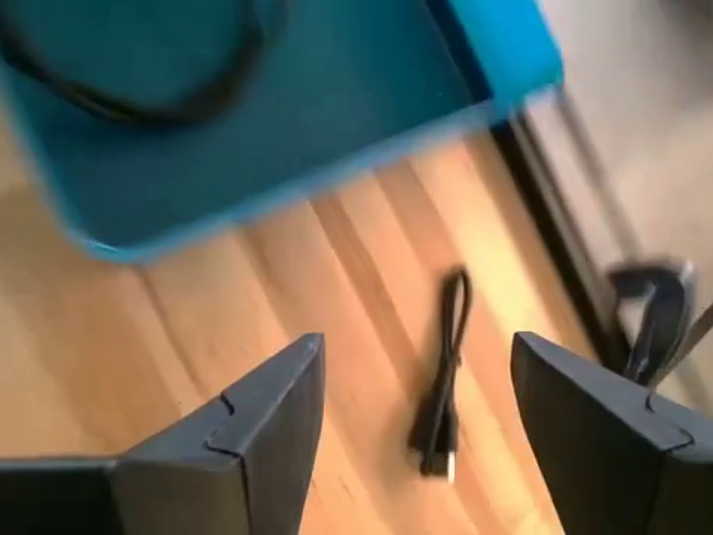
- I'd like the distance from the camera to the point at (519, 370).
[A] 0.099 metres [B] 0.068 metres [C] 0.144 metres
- A
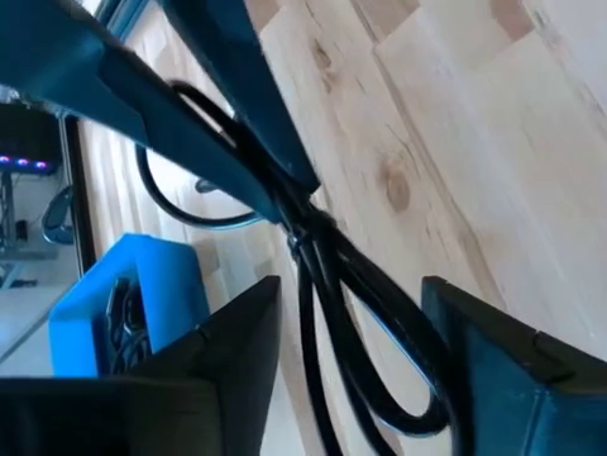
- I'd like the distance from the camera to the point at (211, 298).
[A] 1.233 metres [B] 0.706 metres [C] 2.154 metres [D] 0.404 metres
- D
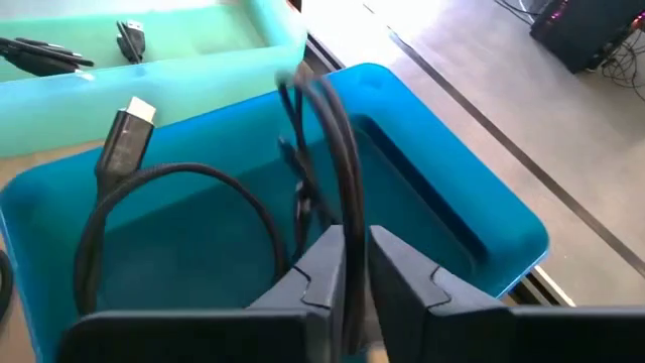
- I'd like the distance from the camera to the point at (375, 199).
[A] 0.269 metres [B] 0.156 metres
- A
